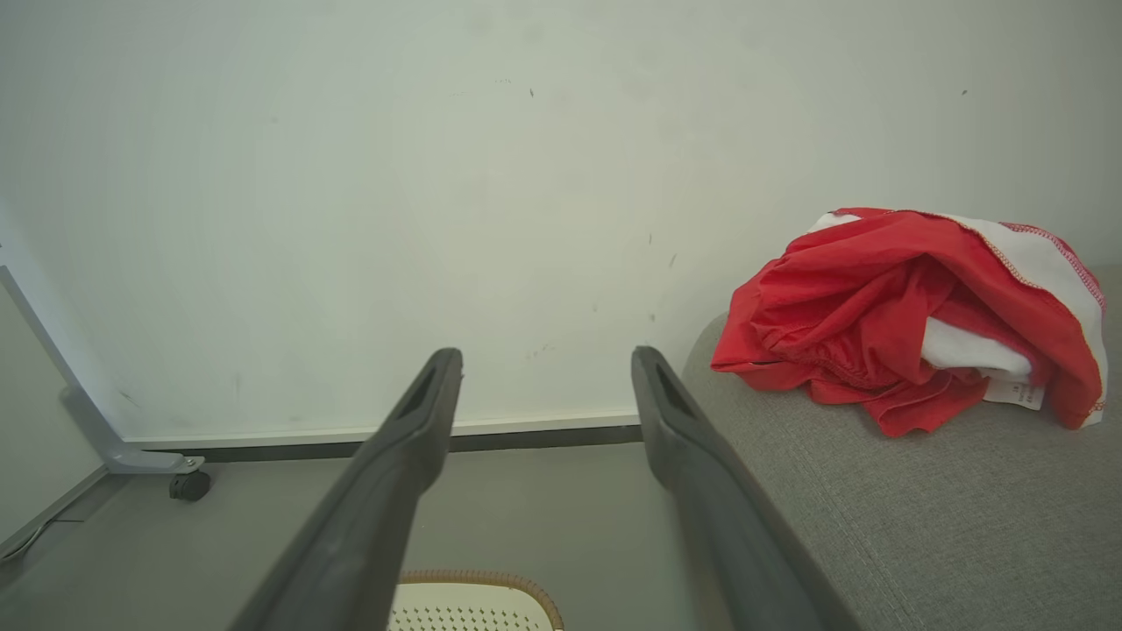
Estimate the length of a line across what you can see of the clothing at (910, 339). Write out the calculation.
True span ≈ 14.8 cm
Edge pixels: (904, 432), (919, 212)
Span in pixels = √((919 − 904)² + (432 − 212)²) = 221 px
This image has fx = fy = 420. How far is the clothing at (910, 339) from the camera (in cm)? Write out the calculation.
Depth = focal length × true span ÷ span in pixels = 420 × 14.8 ÷ 221 = 28.1 cm
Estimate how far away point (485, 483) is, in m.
0.731
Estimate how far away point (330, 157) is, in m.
0.570
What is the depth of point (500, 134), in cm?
55.0
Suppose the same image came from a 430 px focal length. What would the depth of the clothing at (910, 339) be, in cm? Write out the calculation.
Depth = focal length × true span ÷ span in pixels = 430 × 14.8 ÷ 221 = 28.8 cm
